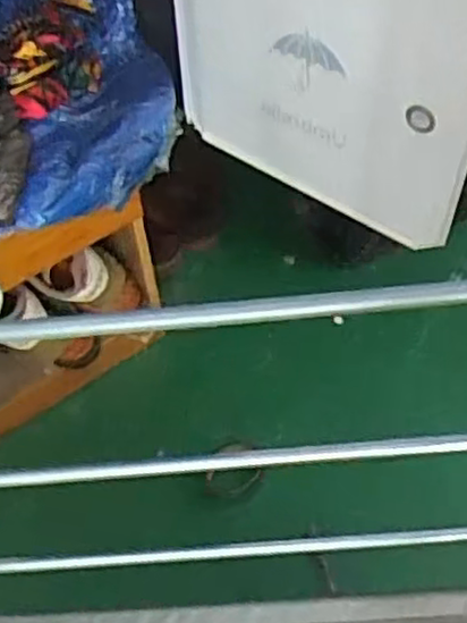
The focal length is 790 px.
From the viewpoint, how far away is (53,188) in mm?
846

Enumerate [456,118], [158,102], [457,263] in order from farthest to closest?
[457,263] → [158,102] → [456,118]

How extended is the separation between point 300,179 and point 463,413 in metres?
0.629

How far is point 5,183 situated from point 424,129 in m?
0.428

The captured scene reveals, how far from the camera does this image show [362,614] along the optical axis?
2.584 feet

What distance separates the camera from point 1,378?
126.5cm

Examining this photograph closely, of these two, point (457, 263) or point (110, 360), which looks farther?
point (457, 263)

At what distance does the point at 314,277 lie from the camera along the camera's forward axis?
1.515 meters

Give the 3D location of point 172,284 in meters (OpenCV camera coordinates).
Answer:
(-0.115, -0.053, 1.494)

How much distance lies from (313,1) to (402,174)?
20.1 centimetres

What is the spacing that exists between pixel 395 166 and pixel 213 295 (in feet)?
2.462

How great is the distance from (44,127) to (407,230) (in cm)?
42.7

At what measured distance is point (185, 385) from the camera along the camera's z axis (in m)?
1.380

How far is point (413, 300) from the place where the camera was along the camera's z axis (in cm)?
35.9

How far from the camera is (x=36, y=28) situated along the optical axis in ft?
3.067

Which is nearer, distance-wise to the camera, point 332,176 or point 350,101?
point 350,101

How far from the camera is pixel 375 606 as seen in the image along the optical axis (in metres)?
0.792

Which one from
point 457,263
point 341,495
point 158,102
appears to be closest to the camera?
point 158,102

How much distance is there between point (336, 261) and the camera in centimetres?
150.5

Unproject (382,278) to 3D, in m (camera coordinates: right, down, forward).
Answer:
(0.288, -0.065, 1.524)

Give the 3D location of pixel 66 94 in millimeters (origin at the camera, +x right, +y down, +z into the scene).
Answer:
(-199, -258, 918)

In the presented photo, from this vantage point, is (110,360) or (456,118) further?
(110,360)

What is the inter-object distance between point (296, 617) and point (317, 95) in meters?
0.518
